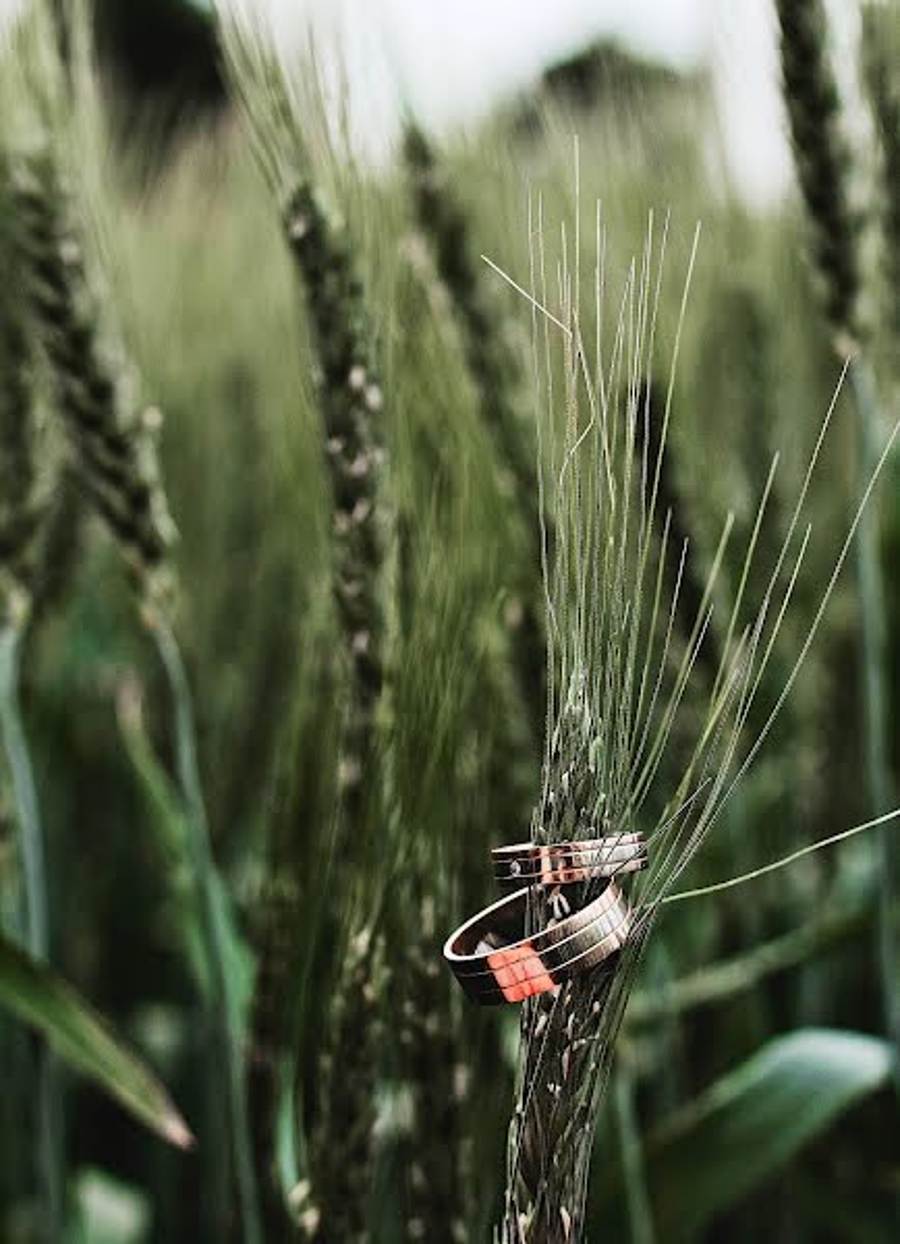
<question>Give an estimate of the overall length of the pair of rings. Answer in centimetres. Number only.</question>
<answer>2.4</answer>
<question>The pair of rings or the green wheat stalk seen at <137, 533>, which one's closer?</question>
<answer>pair of rings</answer>
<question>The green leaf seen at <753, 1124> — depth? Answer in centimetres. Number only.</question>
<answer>38.9</answer>
